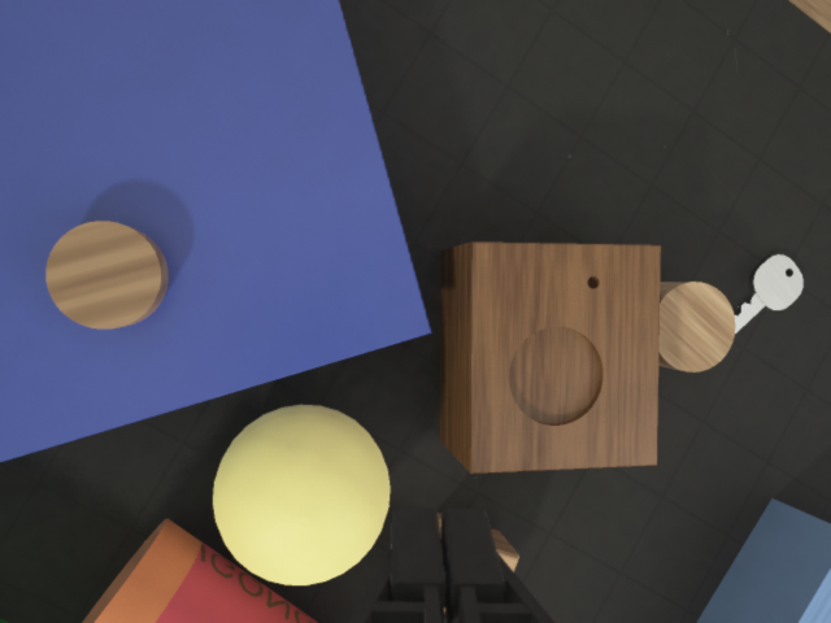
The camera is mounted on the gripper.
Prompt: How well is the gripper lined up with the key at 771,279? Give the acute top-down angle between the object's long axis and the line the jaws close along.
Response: 42 degrees.

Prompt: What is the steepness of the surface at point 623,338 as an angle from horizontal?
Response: 0 degrees.

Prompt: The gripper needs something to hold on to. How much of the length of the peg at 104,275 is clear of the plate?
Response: 0.5 inches.

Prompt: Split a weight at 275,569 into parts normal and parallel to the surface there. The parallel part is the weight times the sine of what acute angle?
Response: 41 degrees.

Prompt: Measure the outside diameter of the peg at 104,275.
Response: 1.3 inches.

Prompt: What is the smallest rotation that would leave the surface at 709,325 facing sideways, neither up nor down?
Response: 90 degrees.

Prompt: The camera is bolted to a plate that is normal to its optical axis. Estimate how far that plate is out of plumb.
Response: 80 degrees.

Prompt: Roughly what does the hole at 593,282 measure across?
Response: 0.2 inches.

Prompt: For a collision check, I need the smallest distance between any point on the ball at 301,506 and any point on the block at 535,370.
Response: 1.0 inches.

